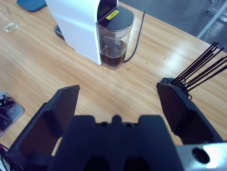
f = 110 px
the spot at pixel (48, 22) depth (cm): 50.3
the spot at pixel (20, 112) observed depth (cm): 32.1
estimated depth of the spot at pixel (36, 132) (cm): 6.2
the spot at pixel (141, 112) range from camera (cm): 35.4
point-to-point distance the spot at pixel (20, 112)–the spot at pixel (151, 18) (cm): 70.1
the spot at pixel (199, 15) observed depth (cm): 195.9
